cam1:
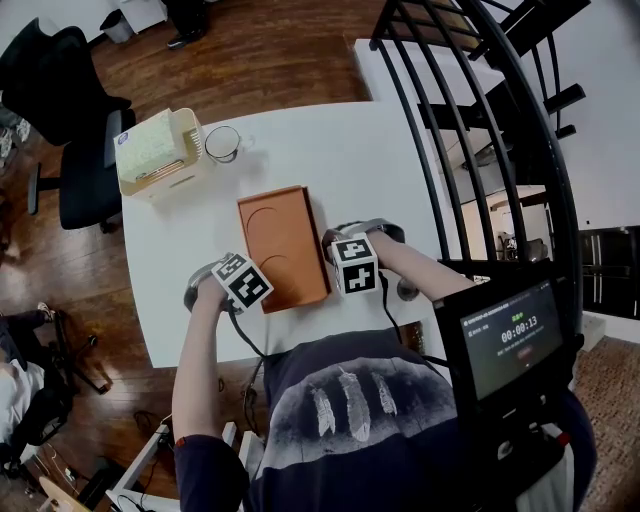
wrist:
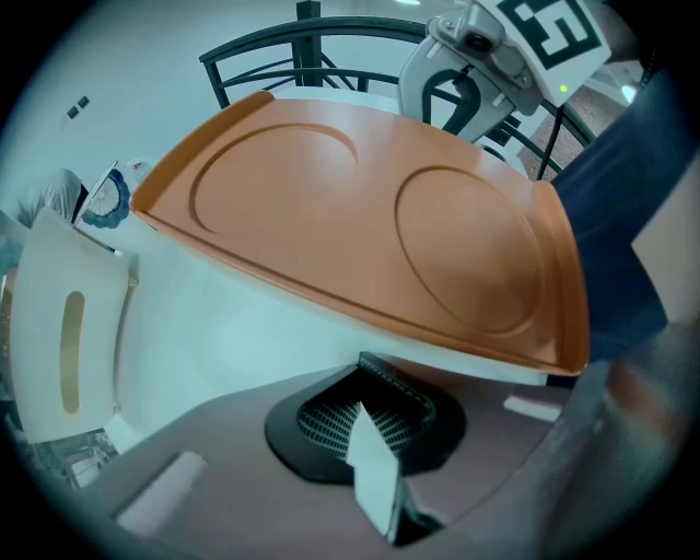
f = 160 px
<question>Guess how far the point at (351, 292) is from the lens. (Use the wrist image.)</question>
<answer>Around 0.054 m.</answer>
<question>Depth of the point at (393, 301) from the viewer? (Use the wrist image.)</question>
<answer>Around 0.054 m.</answer>
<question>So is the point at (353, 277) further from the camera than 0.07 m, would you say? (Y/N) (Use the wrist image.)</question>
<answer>N.</answer>
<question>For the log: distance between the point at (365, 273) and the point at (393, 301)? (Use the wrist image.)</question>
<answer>Around 0.013 m.</answer>
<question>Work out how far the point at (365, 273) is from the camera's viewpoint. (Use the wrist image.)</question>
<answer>Around 0.056 m.</answer>
